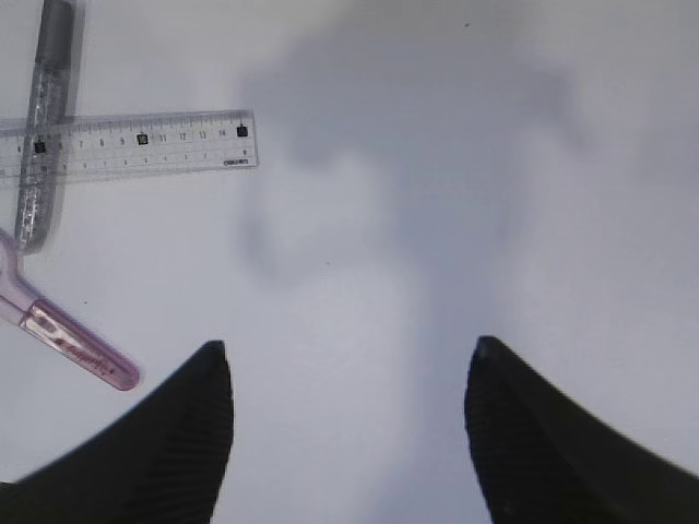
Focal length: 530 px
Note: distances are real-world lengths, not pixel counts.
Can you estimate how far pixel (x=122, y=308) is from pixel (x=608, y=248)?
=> 26.4 centimeters.
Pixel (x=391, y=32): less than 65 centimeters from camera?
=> Yes.
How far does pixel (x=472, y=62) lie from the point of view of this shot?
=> 27.4 centimeters.
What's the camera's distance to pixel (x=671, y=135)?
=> 27.5 centimeters.
